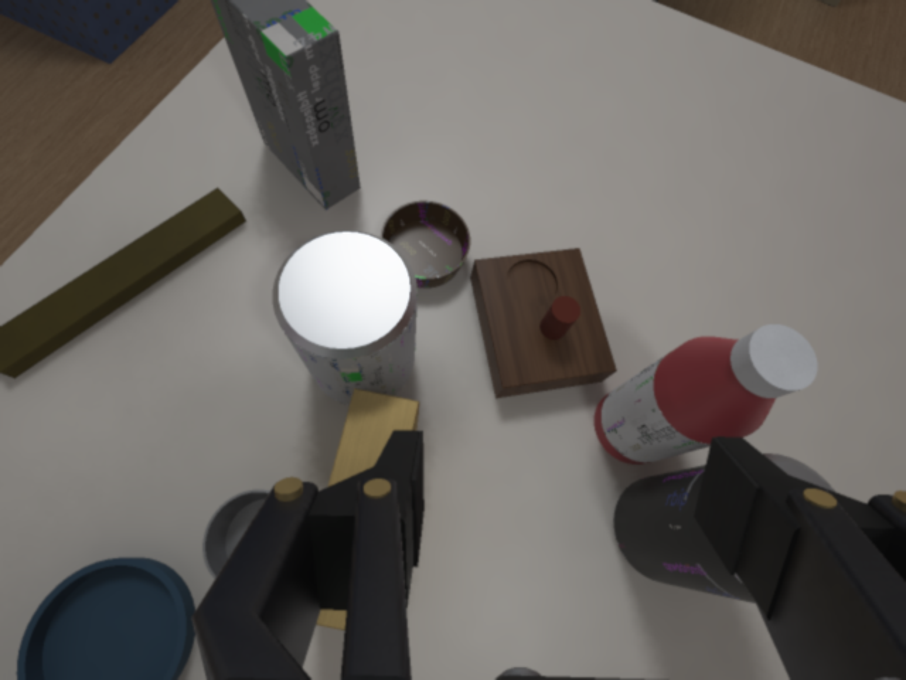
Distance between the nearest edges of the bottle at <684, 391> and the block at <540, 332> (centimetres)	1
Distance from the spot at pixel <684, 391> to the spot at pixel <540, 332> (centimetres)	12
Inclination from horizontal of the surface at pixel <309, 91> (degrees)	90
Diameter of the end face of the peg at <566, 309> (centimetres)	2
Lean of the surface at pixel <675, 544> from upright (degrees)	0
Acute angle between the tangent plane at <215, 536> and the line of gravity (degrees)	6
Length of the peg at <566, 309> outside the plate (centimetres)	3
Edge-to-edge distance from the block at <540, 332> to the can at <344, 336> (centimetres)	5
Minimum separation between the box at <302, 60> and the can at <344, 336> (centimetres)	9
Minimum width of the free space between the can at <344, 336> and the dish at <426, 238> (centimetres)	3
